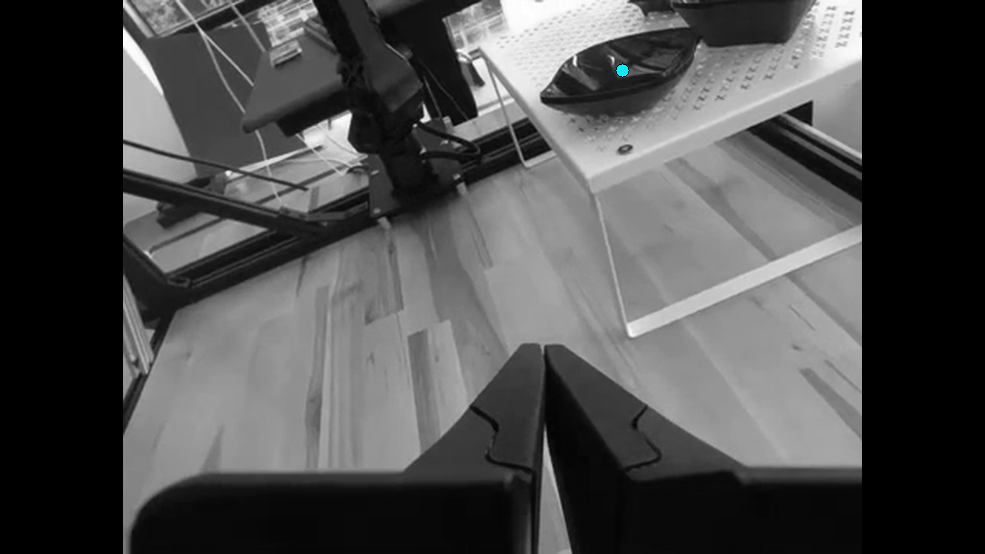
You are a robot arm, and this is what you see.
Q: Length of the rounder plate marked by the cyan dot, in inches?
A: 3.7 inches end to end.
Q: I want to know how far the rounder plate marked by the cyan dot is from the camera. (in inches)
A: It's roughly 12.4 inches from the lens.
